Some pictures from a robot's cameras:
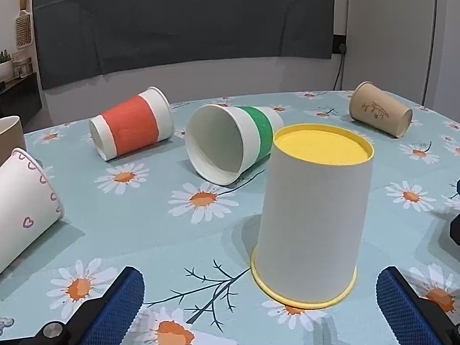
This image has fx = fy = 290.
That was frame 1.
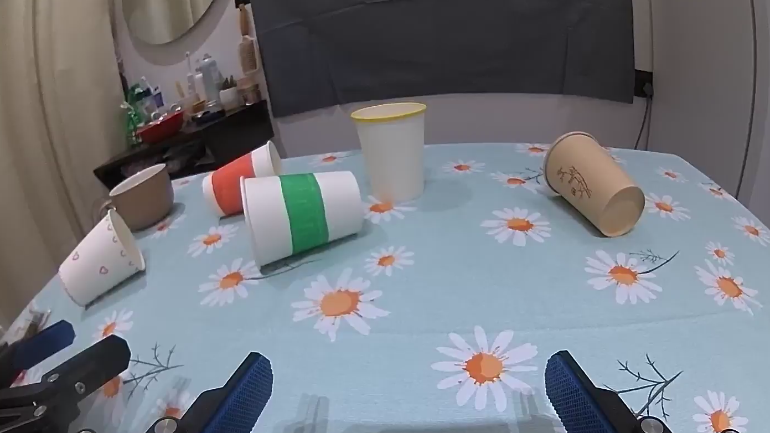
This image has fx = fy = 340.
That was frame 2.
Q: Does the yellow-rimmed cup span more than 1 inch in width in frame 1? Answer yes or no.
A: Yes.
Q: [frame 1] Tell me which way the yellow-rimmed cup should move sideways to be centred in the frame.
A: Left.
